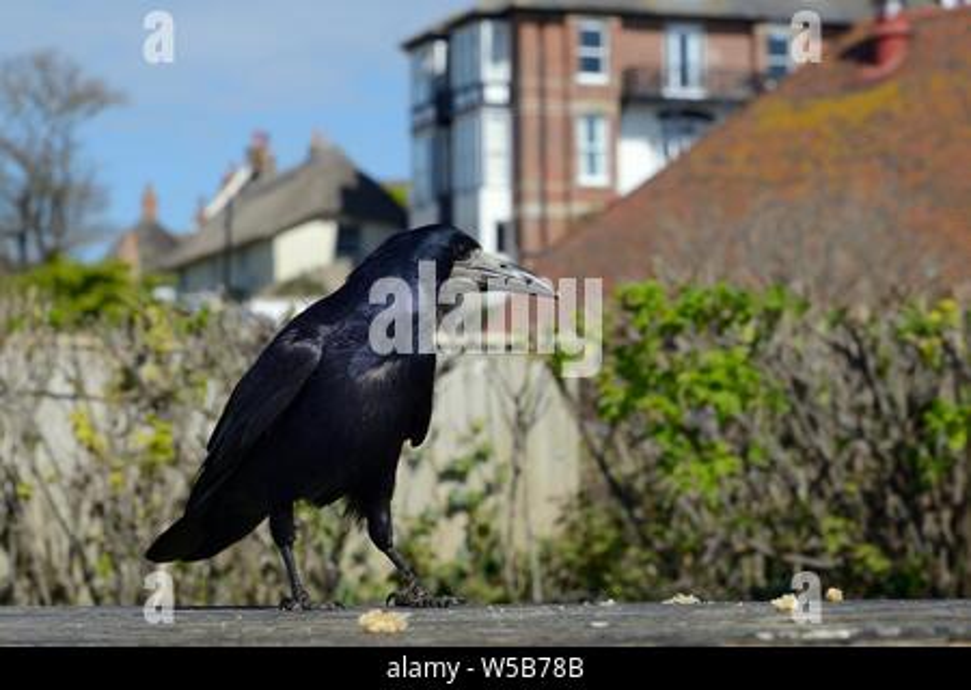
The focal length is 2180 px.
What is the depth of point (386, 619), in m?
5.289
